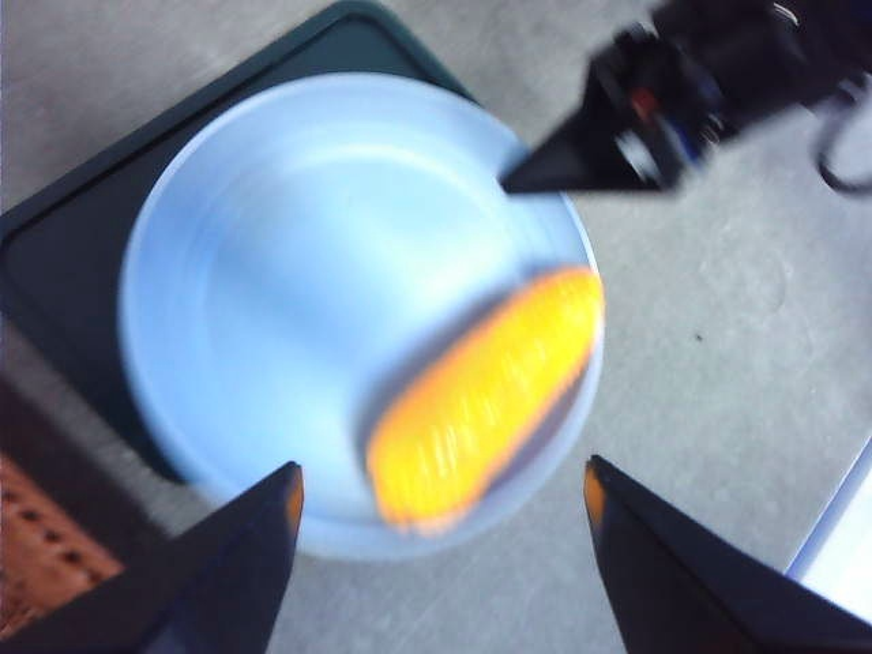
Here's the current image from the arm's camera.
If the plate at [300, 247] were slid straight up to the top edge of the photo, would it still be in the left half? yes
Pulling the plate at [300, 247] to centre it in the picture: is the trailing edge its left or right side? left
